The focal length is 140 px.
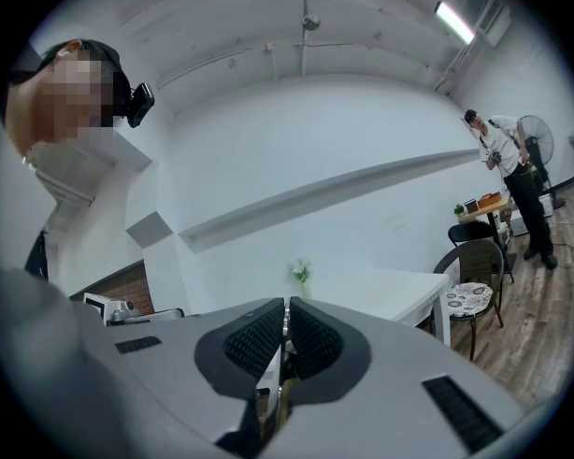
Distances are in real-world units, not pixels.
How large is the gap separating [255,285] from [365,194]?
3.681 ft

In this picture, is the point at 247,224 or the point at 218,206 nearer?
the point at 218,206

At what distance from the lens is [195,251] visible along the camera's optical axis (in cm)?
105.5

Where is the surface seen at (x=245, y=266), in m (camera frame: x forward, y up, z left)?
(1.010, -0.278, 0.309)

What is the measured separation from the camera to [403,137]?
3.172 ft

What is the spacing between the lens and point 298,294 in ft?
3.125

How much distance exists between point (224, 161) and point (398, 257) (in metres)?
1.596

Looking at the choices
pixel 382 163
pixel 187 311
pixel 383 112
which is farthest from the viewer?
pixel 383 112

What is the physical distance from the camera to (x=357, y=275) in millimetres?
948

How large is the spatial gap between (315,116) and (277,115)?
0.348m

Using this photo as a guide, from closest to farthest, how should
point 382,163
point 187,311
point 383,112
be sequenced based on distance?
point 187,311, point 382,163, point 383,112

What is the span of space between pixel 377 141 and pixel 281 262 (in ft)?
4.198

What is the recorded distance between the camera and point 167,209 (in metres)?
0.892

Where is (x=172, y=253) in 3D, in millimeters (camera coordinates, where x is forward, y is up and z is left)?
(868, -179, 839)

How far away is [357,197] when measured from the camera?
3.444 feet

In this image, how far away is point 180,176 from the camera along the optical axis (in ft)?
3.364

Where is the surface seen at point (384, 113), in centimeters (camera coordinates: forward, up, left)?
(103.6, 121.5, -101.5)

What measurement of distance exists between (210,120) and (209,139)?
0.322 m

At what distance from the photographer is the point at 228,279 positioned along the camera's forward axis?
1000 millimetres

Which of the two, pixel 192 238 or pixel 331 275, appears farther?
pixel 192 238

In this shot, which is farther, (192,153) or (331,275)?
(192,153)

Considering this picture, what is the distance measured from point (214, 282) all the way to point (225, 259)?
0.693ft

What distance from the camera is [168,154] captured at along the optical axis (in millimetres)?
1097
